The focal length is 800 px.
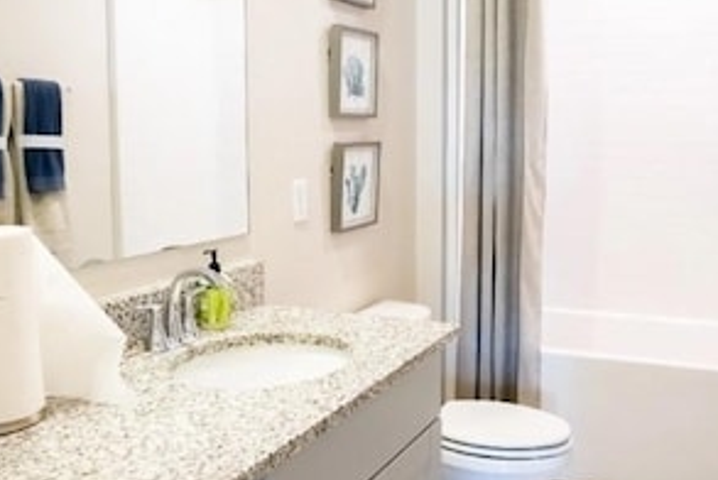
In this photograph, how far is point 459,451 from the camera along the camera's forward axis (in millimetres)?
2226

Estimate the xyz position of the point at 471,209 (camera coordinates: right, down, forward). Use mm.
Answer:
(395, -107, 2762)

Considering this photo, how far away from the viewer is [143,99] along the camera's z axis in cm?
168

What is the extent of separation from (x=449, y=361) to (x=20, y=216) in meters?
1.80

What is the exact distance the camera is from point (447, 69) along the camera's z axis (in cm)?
277

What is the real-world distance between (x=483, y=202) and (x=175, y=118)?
1.29 meters

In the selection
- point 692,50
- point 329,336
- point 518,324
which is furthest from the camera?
point 692,50

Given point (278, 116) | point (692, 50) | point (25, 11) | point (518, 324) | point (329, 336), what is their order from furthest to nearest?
point (692, 50) → point (518, 324) → point (278, 116) → point (329, 336) → point (25, 11)

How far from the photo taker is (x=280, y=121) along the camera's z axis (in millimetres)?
2097

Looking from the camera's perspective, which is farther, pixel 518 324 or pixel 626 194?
pixel 626 194

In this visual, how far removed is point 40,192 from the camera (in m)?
1.44

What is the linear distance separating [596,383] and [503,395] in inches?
13.6

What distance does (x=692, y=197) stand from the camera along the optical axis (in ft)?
11.0

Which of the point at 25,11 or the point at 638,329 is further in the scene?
the point at 638,329

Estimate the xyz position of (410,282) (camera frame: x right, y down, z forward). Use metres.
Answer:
(0.19, 0.15, 2.88)

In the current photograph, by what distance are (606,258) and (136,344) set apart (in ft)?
8.08

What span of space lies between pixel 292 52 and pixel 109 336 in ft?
3.54

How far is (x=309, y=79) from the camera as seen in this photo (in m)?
2.20

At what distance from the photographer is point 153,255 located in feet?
5.70

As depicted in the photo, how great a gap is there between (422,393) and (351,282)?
0.82 m

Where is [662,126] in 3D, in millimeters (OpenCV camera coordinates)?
(1313, -491, 3386)

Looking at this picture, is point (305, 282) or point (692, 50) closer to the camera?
point (305, 282)

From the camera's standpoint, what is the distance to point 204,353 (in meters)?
1.70
